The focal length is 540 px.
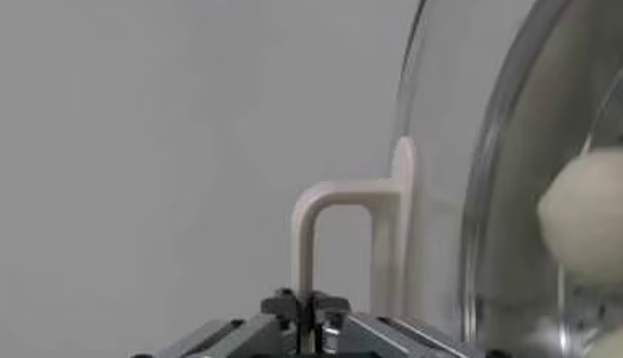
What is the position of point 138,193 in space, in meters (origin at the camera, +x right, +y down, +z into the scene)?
(-0.184, 0.016, 0.559)

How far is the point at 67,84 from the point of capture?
1.791 ft

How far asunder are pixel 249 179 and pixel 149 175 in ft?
0.347

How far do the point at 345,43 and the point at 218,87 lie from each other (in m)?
0.137

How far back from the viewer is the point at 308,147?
556 millimetres

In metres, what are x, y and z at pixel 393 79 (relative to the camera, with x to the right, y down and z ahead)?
(0.081, -0.101, 0.550)

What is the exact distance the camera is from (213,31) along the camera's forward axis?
1.766 feet

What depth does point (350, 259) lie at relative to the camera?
0.574 meters

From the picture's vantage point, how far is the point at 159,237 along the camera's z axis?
564mm

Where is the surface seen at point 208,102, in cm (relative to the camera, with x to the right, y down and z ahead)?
(-10.7, -7.9, 54.8)

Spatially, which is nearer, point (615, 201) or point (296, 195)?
point (615, 201)

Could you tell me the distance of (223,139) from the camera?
553 mm

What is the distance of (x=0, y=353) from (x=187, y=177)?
293 mm

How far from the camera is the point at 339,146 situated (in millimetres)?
557

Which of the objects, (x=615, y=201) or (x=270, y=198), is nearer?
(x=615, y=201)

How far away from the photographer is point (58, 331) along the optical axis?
574 millimetres

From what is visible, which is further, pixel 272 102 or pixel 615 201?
pixel 272 102

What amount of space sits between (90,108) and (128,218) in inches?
4.80

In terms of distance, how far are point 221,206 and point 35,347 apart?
0.868ft

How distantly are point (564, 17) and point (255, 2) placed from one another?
0.997 ft

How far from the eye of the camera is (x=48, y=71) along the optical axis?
21.42 inches
